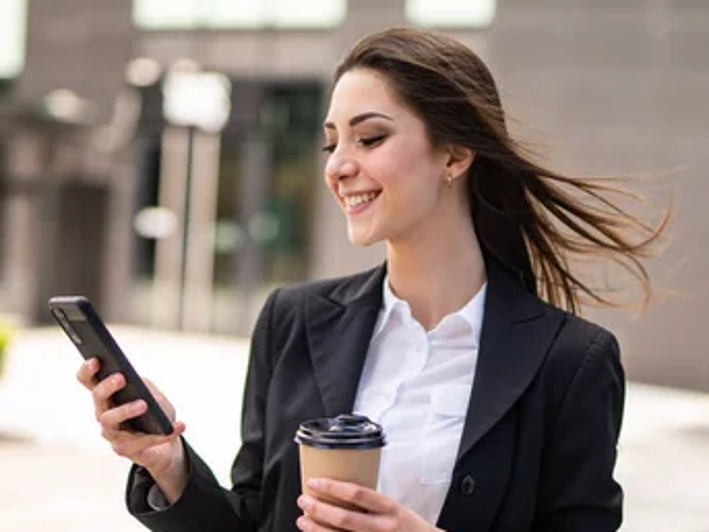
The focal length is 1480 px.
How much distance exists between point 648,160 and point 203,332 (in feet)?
22.3

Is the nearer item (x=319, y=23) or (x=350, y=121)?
(x=350, y=121)

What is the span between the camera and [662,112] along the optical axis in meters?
17.4

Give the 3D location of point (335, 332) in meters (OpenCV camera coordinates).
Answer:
(-0.03, 0.11, 2.38)

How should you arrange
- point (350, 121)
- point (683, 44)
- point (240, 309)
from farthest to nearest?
point (240, 309) → point (683, 44) → point (350, 121)

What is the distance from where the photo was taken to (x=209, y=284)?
67.8 feet

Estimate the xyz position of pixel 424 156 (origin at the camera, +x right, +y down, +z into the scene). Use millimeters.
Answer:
(109, -170, 2307)

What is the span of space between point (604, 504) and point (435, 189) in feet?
1.81

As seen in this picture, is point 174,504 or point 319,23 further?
point 319,23

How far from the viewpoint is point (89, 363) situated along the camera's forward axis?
220 cm

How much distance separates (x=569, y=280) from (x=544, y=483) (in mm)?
544

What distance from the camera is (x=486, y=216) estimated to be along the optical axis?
8.18 ft

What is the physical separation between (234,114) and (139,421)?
724 inches

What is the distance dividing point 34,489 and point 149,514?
275 inches

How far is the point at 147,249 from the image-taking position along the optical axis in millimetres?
20989

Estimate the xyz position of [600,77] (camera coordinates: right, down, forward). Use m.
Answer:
(2.93, -2.24, 17.77)

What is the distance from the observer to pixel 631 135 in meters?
17.6

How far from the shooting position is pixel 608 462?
2.23m

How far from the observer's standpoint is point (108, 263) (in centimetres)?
2130

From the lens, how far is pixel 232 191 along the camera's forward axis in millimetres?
20643

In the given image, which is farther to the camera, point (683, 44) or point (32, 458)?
point (683, 44)

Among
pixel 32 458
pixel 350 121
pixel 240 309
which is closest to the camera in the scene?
pixel 350 121

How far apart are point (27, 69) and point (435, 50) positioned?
66.7 ft
